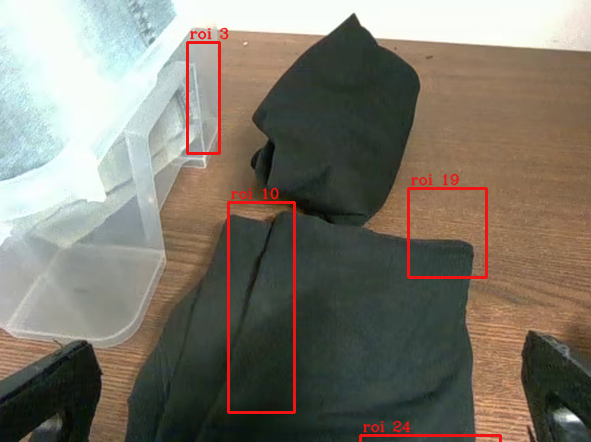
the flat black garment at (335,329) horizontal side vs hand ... Right
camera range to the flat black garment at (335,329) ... 23 cm
